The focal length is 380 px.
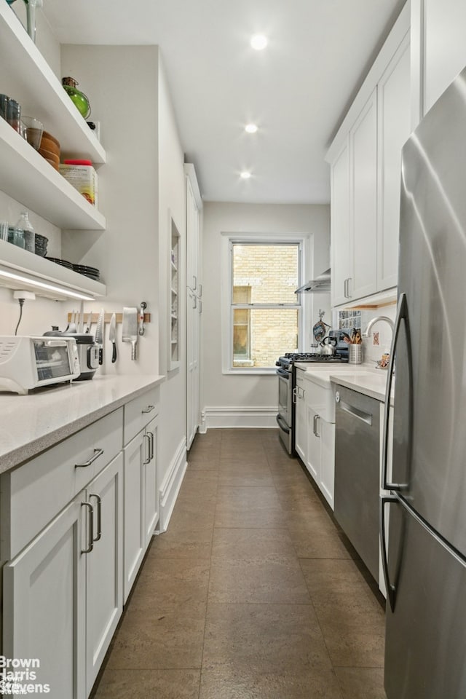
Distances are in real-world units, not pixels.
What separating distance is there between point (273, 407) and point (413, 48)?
12.8 ft

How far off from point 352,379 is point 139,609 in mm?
1452

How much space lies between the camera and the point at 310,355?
385 cm

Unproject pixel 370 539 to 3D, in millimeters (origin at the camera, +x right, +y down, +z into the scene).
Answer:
(594, 821, 1625)

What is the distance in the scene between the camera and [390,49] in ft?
6.79

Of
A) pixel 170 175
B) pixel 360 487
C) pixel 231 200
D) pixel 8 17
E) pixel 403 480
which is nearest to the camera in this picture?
pixel 403 480

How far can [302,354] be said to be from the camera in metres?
3.92

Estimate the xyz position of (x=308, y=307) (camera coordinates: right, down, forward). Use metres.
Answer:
(0.98, -0.55, 4.89)

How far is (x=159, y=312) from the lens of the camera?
221 centimetres

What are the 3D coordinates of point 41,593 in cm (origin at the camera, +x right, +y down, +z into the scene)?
(-38, 49, 75)

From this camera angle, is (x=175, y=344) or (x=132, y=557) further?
(x=175, y=344)

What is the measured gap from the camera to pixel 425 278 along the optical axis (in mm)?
916

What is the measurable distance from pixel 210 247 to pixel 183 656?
4.22 meters

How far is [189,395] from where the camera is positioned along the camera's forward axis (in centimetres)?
358

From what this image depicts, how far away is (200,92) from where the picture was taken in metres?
2.66

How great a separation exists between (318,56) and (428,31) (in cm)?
119

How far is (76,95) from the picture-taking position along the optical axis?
1.94 meters

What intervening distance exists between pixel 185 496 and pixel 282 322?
2902mm

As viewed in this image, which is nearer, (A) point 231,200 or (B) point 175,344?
(B) point 175,344

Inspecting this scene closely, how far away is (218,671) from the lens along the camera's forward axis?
1.25 meters

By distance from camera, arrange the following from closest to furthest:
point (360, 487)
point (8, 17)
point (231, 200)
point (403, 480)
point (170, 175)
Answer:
point (403, 480), point (8, 17), point (360, 487), point (170, 175), point (231, 200)

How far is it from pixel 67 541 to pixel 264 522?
1.64 meters

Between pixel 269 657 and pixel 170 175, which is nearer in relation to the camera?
pixel 269 657
